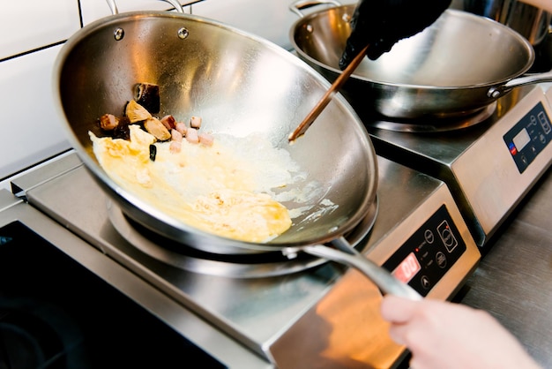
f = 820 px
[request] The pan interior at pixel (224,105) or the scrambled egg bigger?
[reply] The pan interior.
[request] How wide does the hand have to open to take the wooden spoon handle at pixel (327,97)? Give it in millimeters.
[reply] 9 mm.
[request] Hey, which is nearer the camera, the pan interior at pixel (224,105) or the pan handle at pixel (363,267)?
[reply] The pan handle.
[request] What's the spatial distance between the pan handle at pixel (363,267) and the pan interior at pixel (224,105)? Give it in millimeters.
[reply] 322 mm.
